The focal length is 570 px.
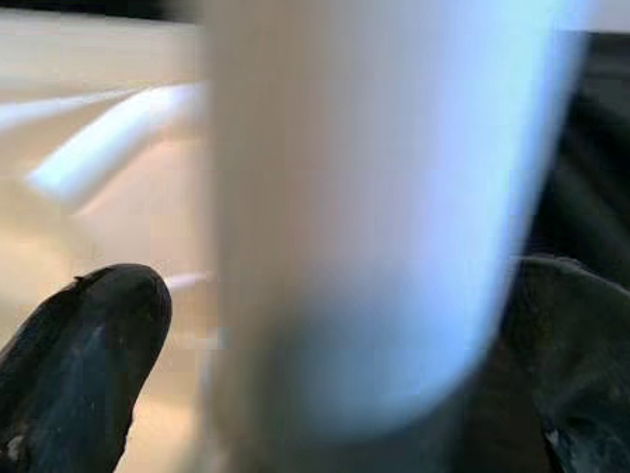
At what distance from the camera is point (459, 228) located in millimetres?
72

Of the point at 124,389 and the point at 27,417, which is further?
the point at 124,389

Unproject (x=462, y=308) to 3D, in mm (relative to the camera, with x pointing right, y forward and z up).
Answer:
(20, 78, -10)

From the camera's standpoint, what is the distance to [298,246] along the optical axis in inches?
2.66

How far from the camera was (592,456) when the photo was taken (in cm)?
7.4

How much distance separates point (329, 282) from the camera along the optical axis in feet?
0.221

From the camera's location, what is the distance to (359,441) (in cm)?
7.9

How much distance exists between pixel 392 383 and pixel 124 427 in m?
0.040

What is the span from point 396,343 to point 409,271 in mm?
10

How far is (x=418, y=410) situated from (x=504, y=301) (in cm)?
2.0

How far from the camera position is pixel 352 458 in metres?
0.081

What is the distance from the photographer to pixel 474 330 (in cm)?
8.2

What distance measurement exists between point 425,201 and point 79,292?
0.160 feet

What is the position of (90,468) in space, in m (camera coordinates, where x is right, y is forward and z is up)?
(-0.028, 0.071, -0.029)

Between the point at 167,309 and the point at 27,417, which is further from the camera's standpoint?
the point at 167,309

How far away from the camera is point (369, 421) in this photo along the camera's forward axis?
77 mm

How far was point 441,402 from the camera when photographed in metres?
0.082

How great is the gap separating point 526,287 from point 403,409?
0.024m

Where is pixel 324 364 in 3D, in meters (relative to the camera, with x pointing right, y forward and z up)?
(0.001, 0.073, -0.016)
